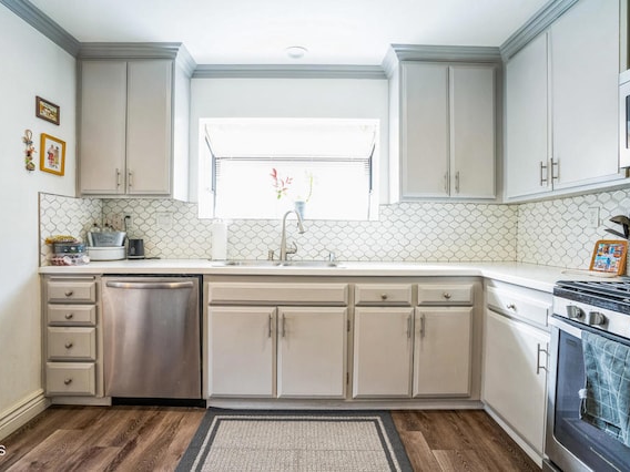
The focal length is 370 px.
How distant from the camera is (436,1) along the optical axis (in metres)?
2.14

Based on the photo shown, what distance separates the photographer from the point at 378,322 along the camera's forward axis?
2.34m

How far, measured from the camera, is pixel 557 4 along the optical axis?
2.09 meters

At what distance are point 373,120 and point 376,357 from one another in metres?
1.82

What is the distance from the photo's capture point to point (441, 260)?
2970 millimetres

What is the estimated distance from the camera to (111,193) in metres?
2.68

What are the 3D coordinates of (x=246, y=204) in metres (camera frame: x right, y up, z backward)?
(-0.60, 0.28, -3.23)

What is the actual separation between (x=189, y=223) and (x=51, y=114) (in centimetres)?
116

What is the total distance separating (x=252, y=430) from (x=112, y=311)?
116 cm

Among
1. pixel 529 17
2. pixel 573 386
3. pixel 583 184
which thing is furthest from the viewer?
pixel 529 17

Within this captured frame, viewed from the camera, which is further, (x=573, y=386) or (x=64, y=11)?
(x=64, y=11)

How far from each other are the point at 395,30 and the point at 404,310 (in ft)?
6.04

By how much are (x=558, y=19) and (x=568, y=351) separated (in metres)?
1.86

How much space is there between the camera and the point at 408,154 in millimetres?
2657

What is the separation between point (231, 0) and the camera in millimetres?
2120

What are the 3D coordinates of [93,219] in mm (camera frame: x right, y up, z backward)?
(-1757, 127, -2893)

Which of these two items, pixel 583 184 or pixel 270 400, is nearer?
pixel 583 184

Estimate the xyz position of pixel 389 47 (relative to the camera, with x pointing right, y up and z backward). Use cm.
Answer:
(53, 135, -262)

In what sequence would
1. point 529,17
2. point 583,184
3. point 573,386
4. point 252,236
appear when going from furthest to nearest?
point 252,236, point 529,17, point 583,184, point 573,386

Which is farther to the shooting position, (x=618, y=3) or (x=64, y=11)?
(x=64, y=11)

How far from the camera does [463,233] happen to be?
2.97 m

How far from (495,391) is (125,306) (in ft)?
7.71

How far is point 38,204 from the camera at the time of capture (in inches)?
92.6
